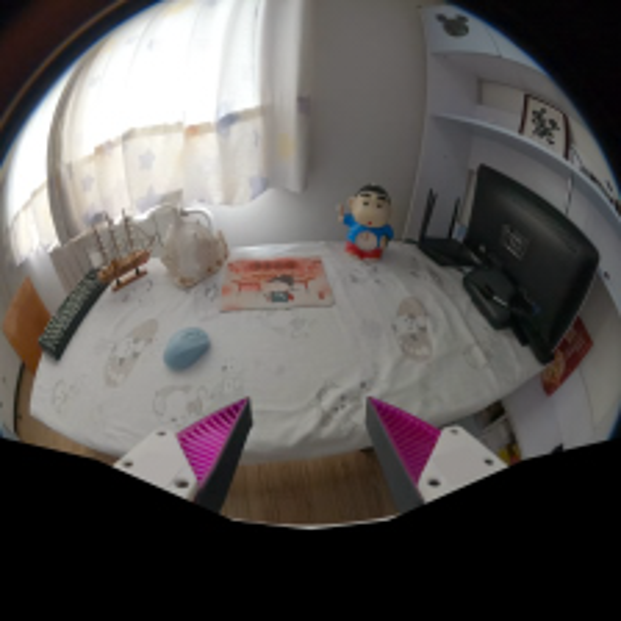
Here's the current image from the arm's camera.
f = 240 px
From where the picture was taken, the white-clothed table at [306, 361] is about 43.4 cm away.
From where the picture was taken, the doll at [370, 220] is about 59.2 cm away.
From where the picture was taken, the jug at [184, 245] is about 51.3 cm away.
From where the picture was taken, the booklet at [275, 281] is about 59.5 cm away.
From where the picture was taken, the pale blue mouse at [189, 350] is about 39.6 cm away.
